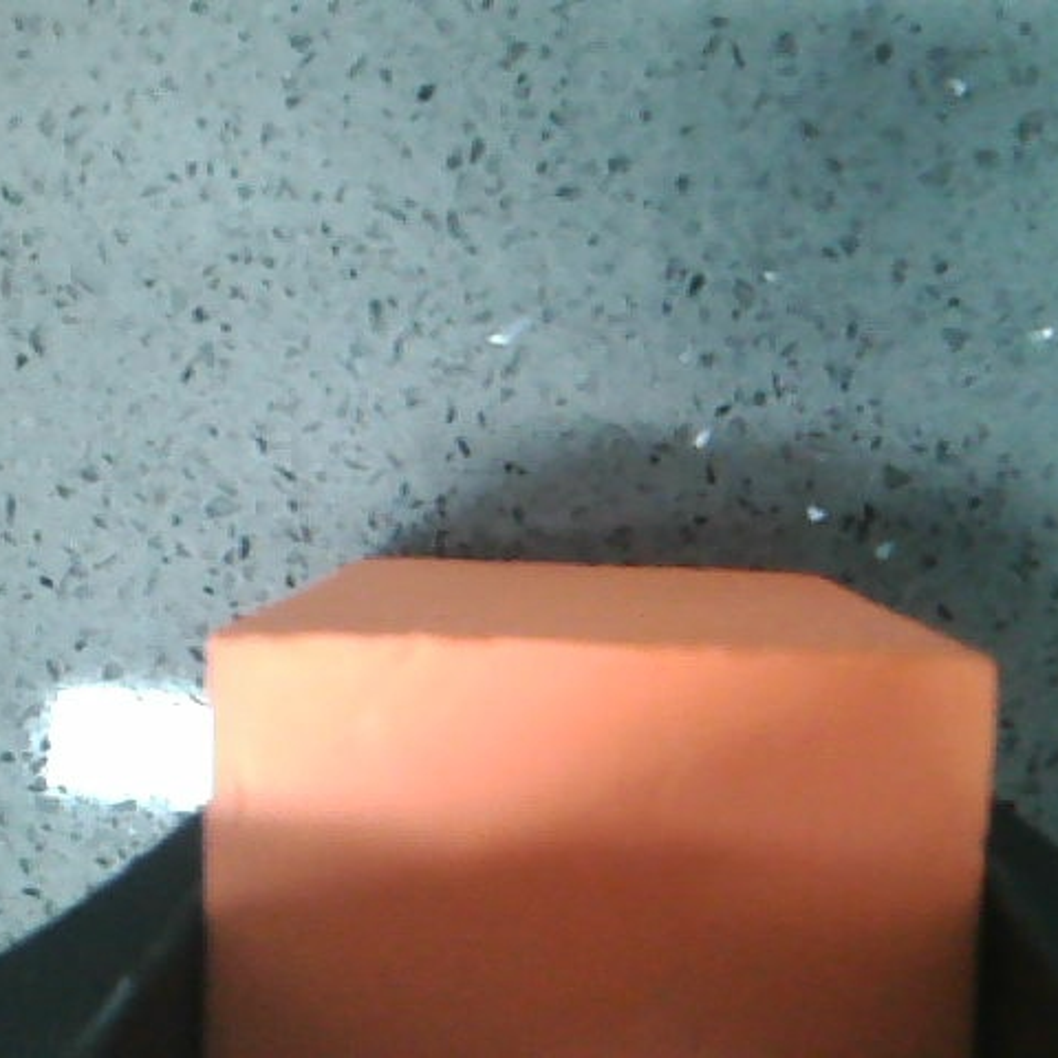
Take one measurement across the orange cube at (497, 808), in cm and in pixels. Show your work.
True size: about 5.6 cm
Opposite edges: (210, 808), (988, 808)
Apparent size = 988 - 210 = 778 px
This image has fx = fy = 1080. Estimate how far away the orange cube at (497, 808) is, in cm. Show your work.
Depth = focal length * true size / apparent size = 1080 * 5.6 / 778 = 7.8 cm
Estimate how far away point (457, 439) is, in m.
0.142
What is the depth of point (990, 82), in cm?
14.1
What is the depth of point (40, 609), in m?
0.143
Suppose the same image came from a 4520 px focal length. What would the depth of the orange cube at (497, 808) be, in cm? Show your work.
Depth = focal length * true size / apparent size = 4520 * 5.6 / 778 = 32.5 cm
